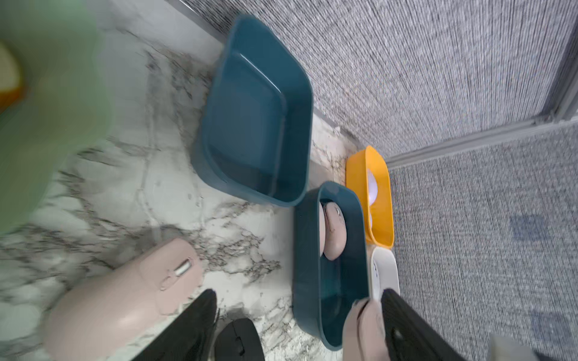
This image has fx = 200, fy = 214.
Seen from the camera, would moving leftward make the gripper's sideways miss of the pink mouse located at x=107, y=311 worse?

No.

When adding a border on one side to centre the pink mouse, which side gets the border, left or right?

Left.

